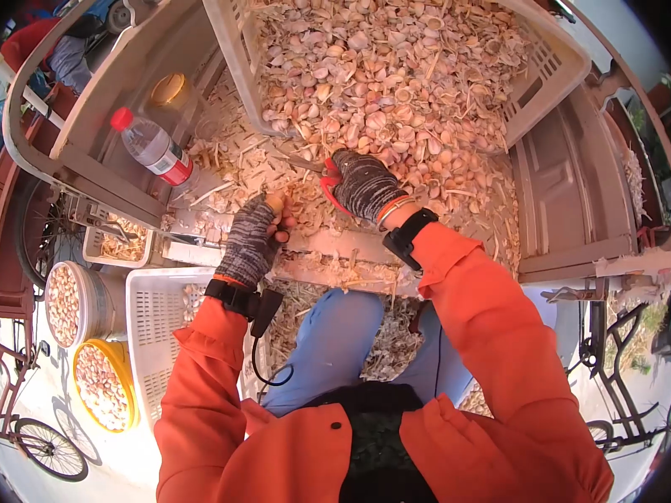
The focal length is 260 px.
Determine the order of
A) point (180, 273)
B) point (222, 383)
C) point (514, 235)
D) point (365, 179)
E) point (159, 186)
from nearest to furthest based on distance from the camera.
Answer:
1. point (222, 383)
2. point (365, 179)
3. point (159, 186)
4. point (514, 235)
5. point (180, 273)

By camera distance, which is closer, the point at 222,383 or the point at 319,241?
the point at 222,383

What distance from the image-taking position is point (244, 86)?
1.039 feet

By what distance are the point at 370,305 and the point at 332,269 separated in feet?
0.33

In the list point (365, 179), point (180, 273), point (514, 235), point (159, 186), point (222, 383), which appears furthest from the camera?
point (180, 273)

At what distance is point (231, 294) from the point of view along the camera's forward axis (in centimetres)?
29.4

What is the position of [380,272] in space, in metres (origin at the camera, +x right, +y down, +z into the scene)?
(0.076, 0.035, 0.428)

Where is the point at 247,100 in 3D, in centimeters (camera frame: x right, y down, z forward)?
(-14.0, -24.6, 34.7)

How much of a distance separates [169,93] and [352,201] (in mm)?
341

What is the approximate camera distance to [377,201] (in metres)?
0.32

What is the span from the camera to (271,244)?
36.9 cm

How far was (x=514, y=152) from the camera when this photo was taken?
476 millimetres

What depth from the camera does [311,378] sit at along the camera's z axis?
403mm

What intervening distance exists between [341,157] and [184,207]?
0.31m

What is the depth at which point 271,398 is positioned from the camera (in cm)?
42.6

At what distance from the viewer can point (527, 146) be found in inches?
17.55

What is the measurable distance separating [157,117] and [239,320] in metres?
0.43

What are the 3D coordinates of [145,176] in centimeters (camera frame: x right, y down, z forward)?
(-34.2, -13.8, 36.0)

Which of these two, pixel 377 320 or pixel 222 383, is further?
pixel 377 320

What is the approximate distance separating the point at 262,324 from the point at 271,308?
0.03 m

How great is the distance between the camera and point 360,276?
0.43 metres

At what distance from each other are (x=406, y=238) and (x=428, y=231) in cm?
3.0

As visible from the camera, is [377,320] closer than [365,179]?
No
